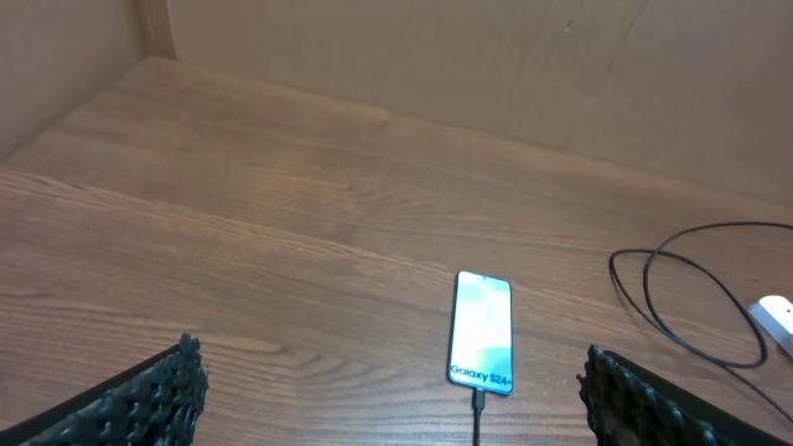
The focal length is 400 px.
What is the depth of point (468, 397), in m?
0.441
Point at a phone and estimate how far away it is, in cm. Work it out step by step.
Position in the image: (480, 348)
Edges: (452, 330), (512, 335)
Size in pixels = √((512 − 452)² + (335 − 330)²) = 60 px
Real size ≈ 7.6 cm
Depth = focal length × real size / size in pixels = 400 × 7.6 / 60 = 50.7 cm
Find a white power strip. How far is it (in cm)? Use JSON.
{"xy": [772, 310], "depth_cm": 57.7}
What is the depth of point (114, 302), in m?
0.441
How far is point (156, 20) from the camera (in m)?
0.757
